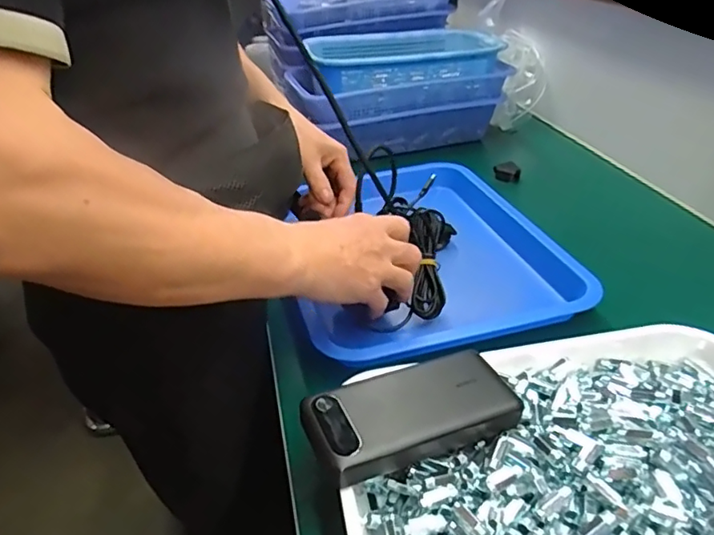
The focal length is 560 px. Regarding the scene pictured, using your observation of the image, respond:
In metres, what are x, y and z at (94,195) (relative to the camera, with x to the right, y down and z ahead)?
(-0.137, -0.038, 0.286)

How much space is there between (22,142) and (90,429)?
144.4cm

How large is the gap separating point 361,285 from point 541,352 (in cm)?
16.9

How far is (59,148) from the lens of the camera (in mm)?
276

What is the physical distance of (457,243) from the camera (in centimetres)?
71.4

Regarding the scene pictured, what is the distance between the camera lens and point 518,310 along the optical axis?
22.49 inches

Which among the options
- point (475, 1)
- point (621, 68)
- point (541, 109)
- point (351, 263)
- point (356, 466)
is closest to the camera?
point (356, 466)

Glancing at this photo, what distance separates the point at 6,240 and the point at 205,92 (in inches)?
9.98

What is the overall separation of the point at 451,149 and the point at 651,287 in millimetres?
395

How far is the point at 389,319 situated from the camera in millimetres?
575

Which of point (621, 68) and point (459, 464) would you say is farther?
point (621, 68)

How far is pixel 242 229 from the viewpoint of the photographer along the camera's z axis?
38.7cm

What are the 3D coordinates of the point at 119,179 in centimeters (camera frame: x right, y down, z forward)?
(-12.8, -4.8, 29.6)

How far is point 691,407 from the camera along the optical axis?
433mm

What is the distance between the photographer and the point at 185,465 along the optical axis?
59.9 centimetres

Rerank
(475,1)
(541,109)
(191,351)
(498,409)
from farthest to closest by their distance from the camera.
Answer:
(475,1) > (541,109) > (191,351) > (498,409)

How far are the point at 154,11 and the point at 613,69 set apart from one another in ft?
2.572

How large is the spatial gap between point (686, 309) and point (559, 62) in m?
0.476

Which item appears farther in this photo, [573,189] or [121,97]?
[573,189]

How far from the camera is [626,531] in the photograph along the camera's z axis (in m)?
0.364

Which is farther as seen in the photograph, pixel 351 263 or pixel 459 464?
pixel 351 263

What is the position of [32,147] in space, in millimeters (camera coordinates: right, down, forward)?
(-158, -58, 267)

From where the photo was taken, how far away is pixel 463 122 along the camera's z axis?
0.983 meters
